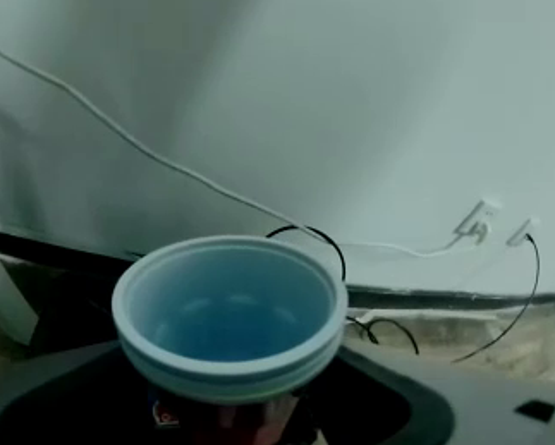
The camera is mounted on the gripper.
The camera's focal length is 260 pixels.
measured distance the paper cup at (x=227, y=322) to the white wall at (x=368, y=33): 0.326 meters
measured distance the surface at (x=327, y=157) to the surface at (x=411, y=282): 0.493 meters
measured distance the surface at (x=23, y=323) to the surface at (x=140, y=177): 0.321 meters
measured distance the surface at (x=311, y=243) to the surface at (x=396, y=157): 0.213 meters
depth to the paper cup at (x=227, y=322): 0.116 meters
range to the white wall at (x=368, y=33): 0.258 meters
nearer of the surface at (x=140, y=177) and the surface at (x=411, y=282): The surface at (x=140, y=177)
